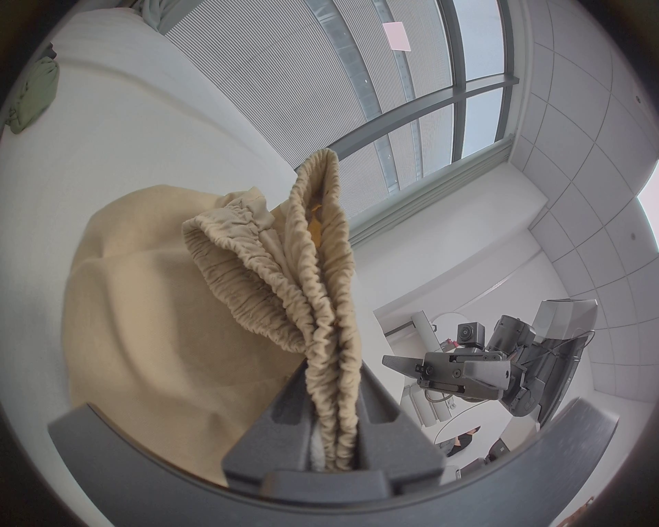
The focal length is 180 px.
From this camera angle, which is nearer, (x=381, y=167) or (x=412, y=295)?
(x=381, y=167)

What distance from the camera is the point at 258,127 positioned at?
916mm

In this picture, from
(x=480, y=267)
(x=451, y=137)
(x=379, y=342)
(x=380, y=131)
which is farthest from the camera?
(x=480, y=267)

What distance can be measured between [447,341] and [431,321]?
364 millimetres

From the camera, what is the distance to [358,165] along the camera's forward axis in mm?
1335

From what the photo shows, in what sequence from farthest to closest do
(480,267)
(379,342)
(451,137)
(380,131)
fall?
(480,267) > (451,137) > (380,131) > (379,342)

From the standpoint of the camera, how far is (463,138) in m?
1.377

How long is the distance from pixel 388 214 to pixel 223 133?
165.4cm

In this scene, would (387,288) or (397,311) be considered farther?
(397,311)

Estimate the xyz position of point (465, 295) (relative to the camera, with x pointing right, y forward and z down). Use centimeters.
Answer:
(187.3, 207.1, 43.4)

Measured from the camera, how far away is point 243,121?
633mm

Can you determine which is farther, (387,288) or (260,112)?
(387,288)

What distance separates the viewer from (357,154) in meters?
1.252

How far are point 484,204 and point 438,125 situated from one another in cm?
107.5

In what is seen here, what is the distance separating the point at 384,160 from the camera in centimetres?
137.3

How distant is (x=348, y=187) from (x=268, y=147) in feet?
2.597

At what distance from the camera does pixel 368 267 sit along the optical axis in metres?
1.996

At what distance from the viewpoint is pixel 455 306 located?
209.6cm

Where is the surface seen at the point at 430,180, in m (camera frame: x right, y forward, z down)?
(1.021, 1.546, -0.837)

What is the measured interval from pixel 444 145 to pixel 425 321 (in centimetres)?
197.3

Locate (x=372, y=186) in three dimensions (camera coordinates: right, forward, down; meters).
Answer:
(0.404, 1.577, -0.737)

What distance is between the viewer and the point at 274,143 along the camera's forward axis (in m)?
1.056

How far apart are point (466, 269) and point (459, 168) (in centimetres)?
124.9
